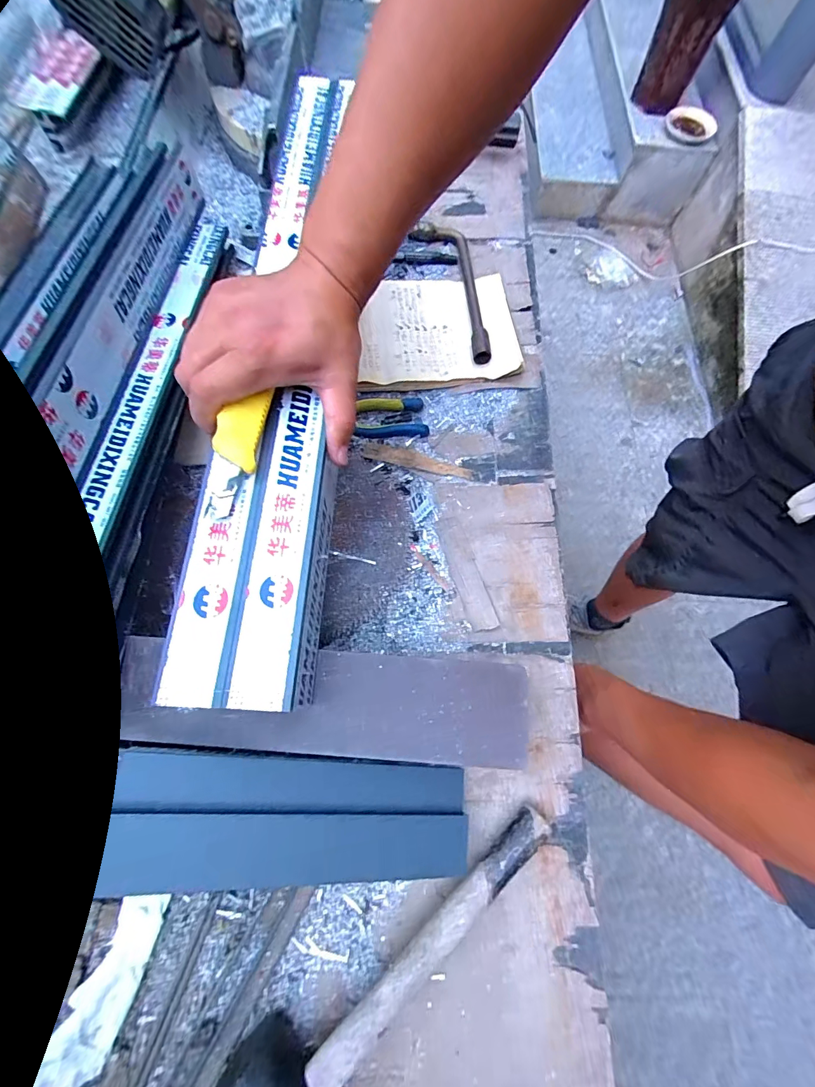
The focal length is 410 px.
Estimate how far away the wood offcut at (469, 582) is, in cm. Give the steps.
Endpoints: (444, 520), (487, 631)
True span ≈ 13.3 cm
Span in pixels = √((487 − 444)² + (631 − 520)²) = 119 px
Distance from the camera = focal length × true span ÷ span in pixels = 410 × 13.3 ÷ 119 = 45.8 cm
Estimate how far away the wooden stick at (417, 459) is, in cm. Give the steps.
Endpoints: (362, 447), (472, 474)
True span ≈ 14.2 cm
Span in pixels = √((472 − 362)² + (474 − 447)²) = 113 px
Distance from the camera = focal length × true span ÷ span in pixels = 410 × 14.2 ÷ 113 = 51.5 cm
